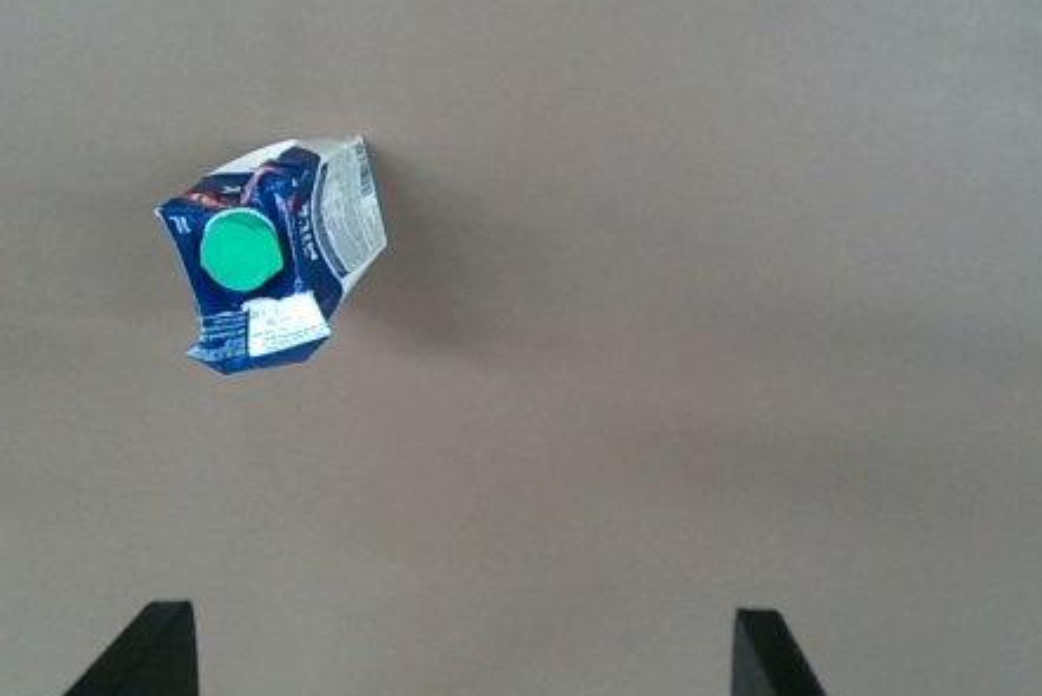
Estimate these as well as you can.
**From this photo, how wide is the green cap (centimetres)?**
3.4 cm

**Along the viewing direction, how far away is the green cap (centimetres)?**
37.5 cm

